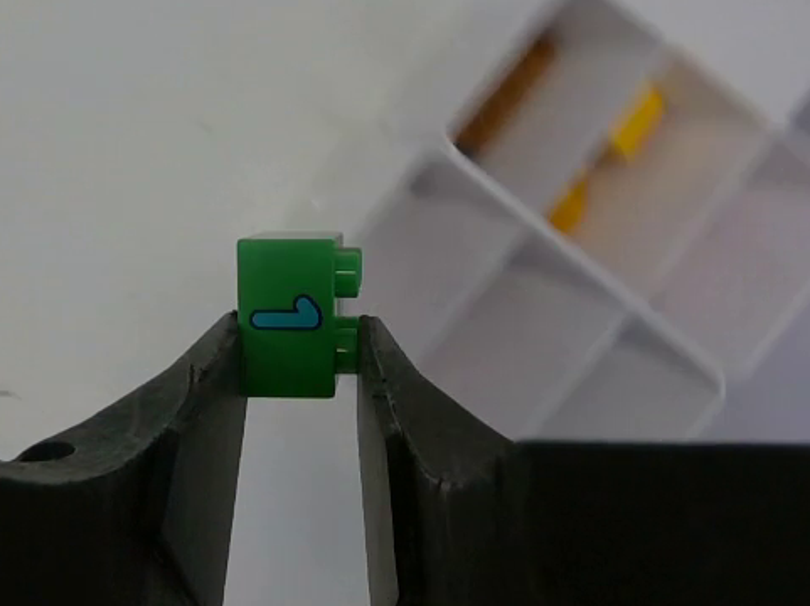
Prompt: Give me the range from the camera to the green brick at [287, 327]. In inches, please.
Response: I'd say 5.4 inches.

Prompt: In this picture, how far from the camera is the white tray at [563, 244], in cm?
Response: It's roughly 27.1 centimeters from the lens.

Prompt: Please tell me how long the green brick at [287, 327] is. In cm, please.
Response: Probably 3.4 centimeters.

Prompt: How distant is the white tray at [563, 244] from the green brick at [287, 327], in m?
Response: Looks like 0.171 meters.

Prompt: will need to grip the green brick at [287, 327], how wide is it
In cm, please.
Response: Probably around 2.1 centimeters.

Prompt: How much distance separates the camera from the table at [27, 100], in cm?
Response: 27.7 centimeters.

